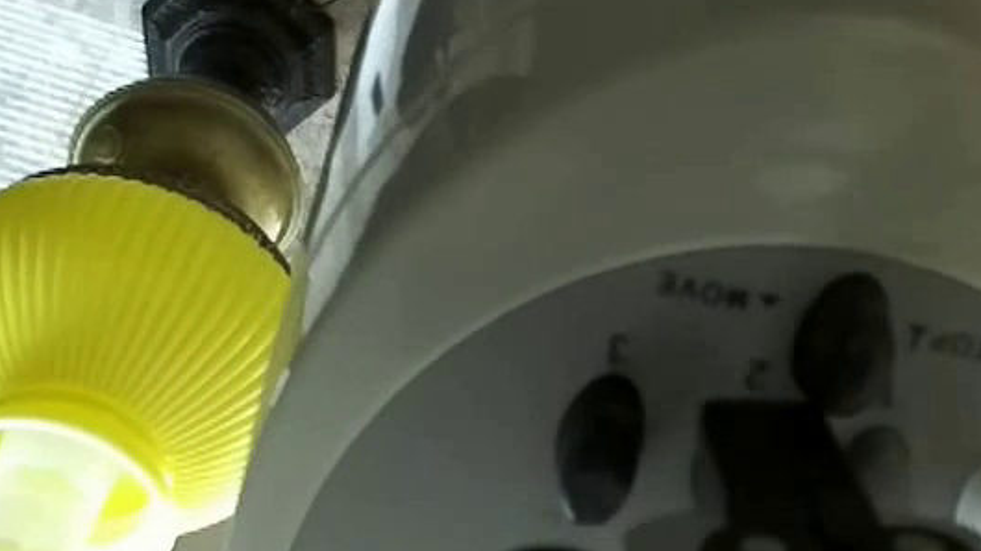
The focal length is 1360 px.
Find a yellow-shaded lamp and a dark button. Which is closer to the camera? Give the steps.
Yellow-shaded lamp: at (91, 315), depth ≈ 59.7 cm
Dark button: at (600, 435), depth ≈ 15.4 cm
Comparison: 15.4 < 59.7
Closer to the camera: dark button
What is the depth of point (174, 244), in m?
0.62
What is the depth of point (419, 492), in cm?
16.1
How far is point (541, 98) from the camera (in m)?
0.15
